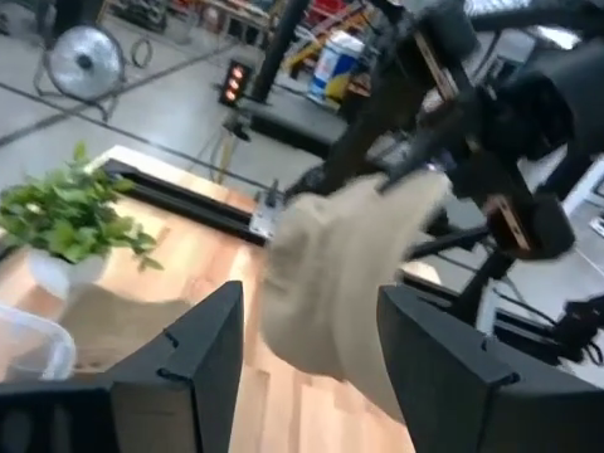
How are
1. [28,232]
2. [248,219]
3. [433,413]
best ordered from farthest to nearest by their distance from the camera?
[248,219] → [28,232] → [433,413]

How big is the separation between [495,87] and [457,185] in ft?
0.226

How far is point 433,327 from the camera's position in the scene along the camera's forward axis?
0.265 ft

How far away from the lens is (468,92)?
285mm

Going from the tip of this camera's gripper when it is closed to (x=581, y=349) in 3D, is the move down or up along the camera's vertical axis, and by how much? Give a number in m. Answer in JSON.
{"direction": "down", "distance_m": 0.227}

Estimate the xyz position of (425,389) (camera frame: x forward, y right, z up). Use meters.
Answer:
(0.081, 0.024, -0.032)

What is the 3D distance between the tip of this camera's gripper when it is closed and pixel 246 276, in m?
0.581

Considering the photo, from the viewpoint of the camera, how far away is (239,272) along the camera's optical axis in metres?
0.683

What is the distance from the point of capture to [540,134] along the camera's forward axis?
27.3 cm

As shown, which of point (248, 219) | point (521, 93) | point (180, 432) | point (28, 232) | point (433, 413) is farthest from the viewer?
point (248, 219)

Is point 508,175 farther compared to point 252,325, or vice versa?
point 252,325

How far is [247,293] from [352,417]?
240 mm

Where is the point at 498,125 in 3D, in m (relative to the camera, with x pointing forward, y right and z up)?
(0.280, 0.131, 0.068)

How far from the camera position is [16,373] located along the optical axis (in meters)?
0.279

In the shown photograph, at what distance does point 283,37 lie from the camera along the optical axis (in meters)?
0.825

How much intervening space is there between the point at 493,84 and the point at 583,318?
741mm

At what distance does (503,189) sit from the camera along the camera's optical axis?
0.953 feet

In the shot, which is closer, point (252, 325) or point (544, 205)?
point (544, 205)

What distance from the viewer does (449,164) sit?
0.968 ft

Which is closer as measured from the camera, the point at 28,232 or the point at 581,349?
the point at 28,232

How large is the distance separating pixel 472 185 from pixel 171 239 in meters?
0.528

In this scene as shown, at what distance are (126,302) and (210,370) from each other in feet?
1.652

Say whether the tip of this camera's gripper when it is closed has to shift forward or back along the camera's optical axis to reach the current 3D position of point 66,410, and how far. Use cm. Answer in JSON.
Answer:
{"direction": "back", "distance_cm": 7.5}

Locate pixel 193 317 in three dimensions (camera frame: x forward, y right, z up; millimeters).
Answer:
(81, -22, -18)

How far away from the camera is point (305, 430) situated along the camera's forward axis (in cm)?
46.4

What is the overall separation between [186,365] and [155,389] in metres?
0.014

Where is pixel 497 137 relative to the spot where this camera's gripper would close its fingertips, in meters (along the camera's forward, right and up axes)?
(0.172, 0.128, 0.080)
